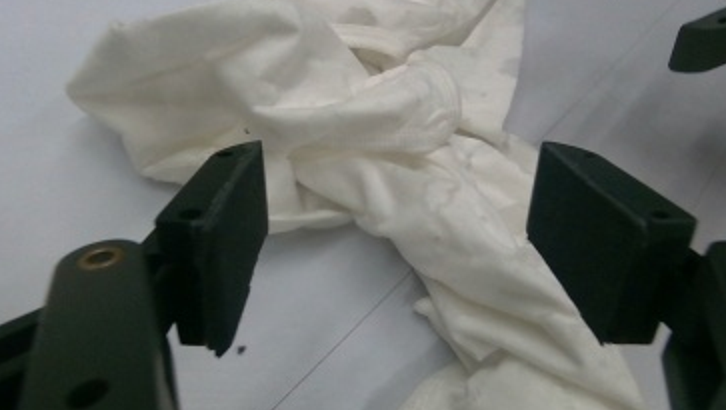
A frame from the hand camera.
The spot at [133, 117] is how far from the camera? Report lengths in cm. A rough figure will do. Tell me briefly.
About 18 cm from the camera.
Need the closer of the spot at [99, 165] and the spot at [289, 11] to the camera. Tell me briefly.
Should be the spot at [289, 11].
How far off is the spot at [287, 223] from whoever took this picture? Report lengths in cm. A rough figure will do. Tell me briefly.
About 19 cm.
Work out how far the cloth at [399, 155] is from the camera's viewpoint. Report lengths in cm. A rough figure will do. Tell me briefly.
I'd say 18 cm.
Can you measure the spot at [133, 117] to the cloth at [399, 155]? Report lengths in cm. A rough figure will do. Tell me briefly.
I'd say 11 cm.
The spot at [261, 207] is how far from the camera? Report lengths in cm. A rough figure will do. Tell me briefly.
11 cm from the camera.
Give me the depth of the spot at [99, 163]. Report lengths in cm. A rough figure will do. Tell me briefly.
The camera is 20 cm from the spot at [99, 163].
